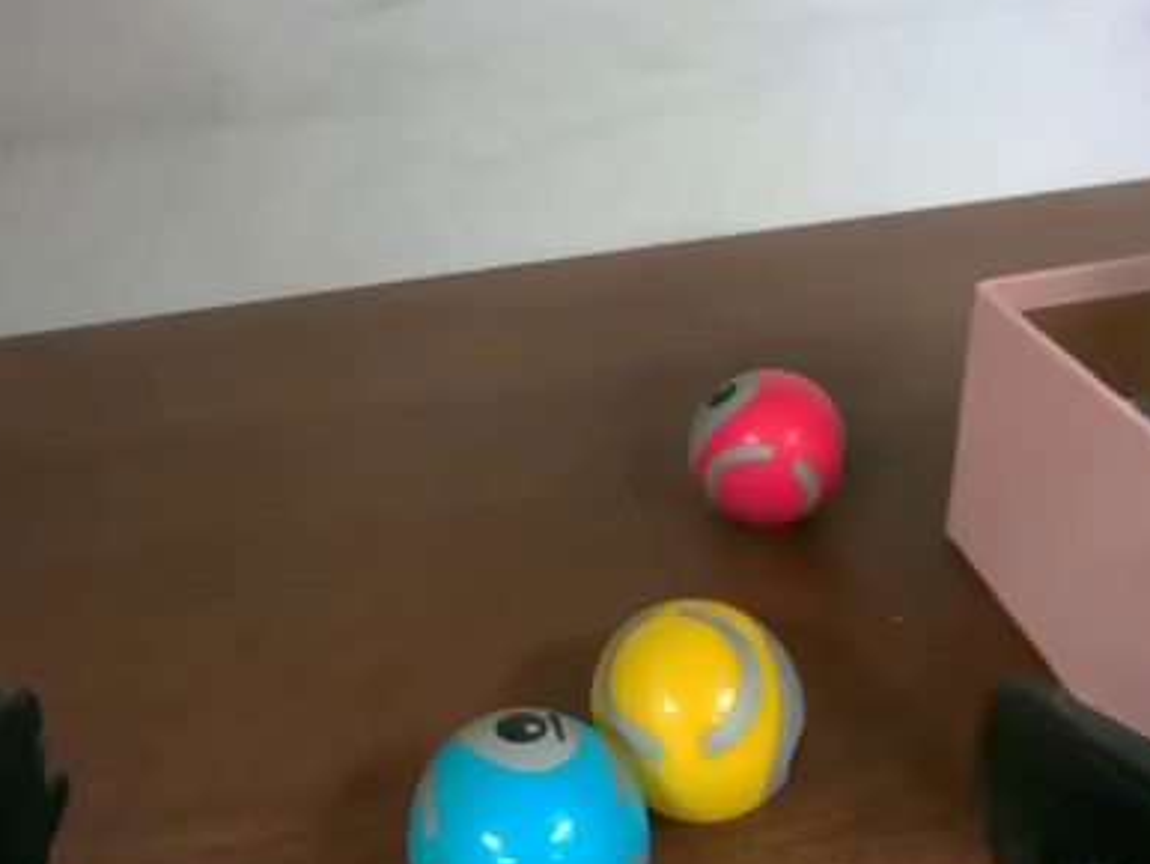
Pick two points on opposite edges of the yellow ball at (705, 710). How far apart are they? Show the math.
Actual size ≈ 5.7 cm
Endpoints: (641, 612), (763, 799)
Apparent size = √((763 - 641)² + (799 - 612)²) = 223 px
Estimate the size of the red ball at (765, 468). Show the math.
Actual size ≈ 5.6 cm
Endpoints: (765, 370), (765, 522)
Apparent size = 522 - 370 = 152 px
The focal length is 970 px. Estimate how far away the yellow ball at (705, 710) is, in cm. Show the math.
Distance from the camera = focal length × actual size / apparent size = 970 × 5.7 / 223 = 24.8 cm
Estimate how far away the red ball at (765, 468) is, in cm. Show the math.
Distance from the camera = focal length × actual size / apparent size = 970 × 5.6 / 152 = 35.7 cm
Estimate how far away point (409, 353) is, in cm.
54.0
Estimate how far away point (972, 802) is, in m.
0.266
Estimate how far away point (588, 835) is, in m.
0.219
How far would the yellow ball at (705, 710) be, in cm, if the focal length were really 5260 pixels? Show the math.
Distance from the camera = focal length × actual size / apparent size = 5260 × 5.7 / 223 = 134.4 cm
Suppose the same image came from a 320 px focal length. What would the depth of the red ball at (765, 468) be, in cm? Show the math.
Distance from the camera = focal length × actual size / apparent size = 320 × 5.6 / 152 = 11.8 cm
